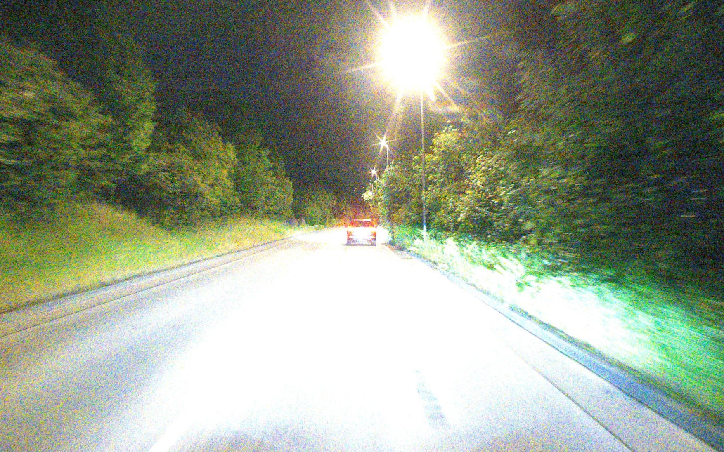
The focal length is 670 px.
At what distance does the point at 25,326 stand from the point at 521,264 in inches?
324

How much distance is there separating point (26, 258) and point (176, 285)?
14.5 feet

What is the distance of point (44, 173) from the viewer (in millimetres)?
13758

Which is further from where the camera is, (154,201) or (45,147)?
(154,201)

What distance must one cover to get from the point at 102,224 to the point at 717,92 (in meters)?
15.9

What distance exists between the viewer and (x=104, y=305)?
11684mm

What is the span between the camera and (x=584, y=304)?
7.81 meters

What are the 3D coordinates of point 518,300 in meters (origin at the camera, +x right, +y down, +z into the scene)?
(2.58, 1.18, 11.00)

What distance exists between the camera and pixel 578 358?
7440 mm

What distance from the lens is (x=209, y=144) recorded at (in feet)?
96.6

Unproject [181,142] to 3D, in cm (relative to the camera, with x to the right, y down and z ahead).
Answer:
(-801, -352, 2973)

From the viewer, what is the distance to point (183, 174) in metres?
25.2

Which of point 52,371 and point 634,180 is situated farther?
point 634,180

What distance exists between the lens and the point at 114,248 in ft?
51.1

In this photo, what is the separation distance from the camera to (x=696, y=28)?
7067 mm

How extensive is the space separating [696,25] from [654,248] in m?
2.24

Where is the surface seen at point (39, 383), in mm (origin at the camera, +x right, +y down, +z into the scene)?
(-2959, 1380, 6168)

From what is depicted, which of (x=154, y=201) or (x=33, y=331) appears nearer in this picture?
(x=33, y=331)

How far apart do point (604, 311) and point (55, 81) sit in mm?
12061

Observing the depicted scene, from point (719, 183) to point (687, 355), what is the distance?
2.72 metres

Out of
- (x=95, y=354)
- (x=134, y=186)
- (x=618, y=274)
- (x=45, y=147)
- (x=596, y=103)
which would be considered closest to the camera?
(x=95, y=354)

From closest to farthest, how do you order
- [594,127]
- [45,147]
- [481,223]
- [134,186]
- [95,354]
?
[95,354] < [594,127] < [45,147] < [481,223] < [134,186]

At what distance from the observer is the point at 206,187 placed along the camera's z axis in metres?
26.2
